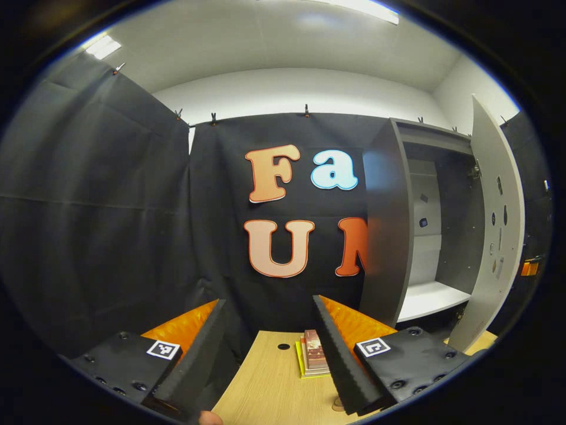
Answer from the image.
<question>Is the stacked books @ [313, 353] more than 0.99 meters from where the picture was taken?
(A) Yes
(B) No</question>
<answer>B</answer>
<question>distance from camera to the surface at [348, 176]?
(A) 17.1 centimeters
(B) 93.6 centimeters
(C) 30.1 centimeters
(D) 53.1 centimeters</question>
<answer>B</answer>
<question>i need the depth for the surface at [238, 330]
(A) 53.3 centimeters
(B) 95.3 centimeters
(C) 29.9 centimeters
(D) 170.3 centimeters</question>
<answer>B</answer>
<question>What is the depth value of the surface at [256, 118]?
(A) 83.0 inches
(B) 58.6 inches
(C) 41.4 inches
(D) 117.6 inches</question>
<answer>C</answer>
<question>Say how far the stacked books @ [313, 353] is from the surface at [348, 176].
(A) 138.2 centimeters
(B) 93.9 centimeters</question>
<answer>B</answer>
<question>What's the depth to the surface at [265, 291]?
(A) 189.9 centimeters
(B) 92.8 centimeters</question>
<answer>B</answer>
